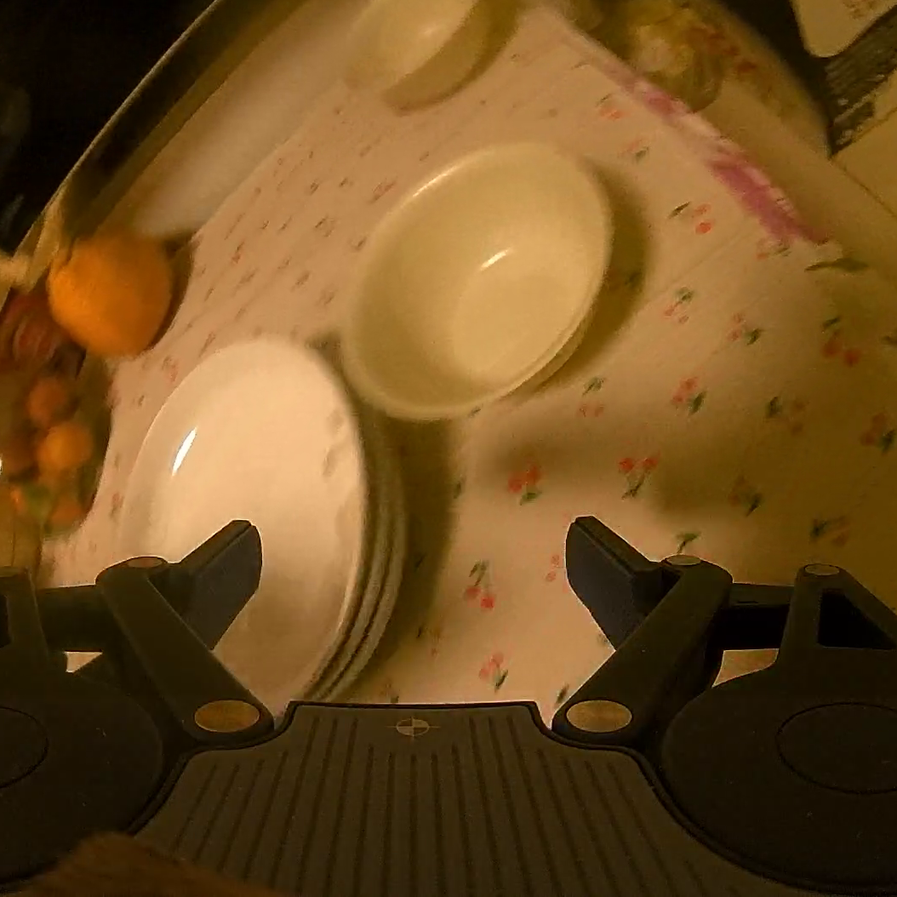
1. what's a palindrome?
It's a word or phrase that reads the same forwards and backwards, like "level".
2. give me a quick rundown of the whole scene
A dark two-fingered gripper is reaching over a table with crockery and fruit on it, in warm, dim light. A stack of white plates sits on the left near a cream bowl, with another bowl partly in view at the top. Orange and reddish fruit is along the left edge, a bit blurry.
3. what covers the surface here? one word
tablecloth
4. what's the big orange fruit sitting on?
the patterned tablecloth
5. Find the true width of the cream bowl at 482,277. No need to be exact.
roughly 11 centimetres
